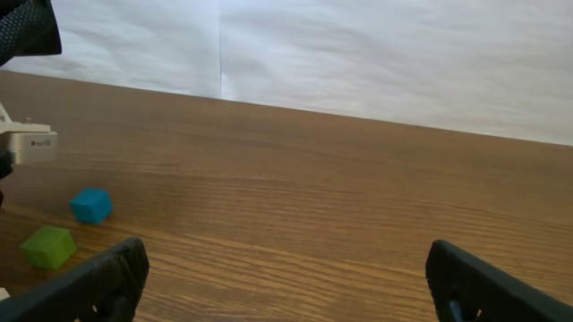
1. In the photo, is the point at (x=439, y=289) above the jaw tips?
No.
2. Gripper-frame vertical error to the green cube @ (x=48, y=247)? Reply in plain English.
It's 0.113 meters down in the gripper's frame.
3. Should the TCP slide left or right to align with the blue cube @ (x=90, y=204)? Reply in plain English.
From what I can see, left.
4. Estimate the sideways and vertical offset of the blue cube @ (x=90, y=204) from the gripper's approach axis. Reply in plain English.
Move the gripper 0.212 meters left and 0.112 meters down.
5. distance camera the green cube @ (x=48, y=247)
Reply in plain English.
Close to 0.257 meters.
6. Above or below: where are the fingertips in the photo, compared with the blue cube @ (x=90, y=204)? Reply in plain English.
The fingertips appear below the blue cube @ (x=90, y=204) in the photo.
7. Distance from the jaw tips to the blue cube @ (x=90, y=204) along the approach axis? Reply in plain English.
About 0.177 meters, forward only.
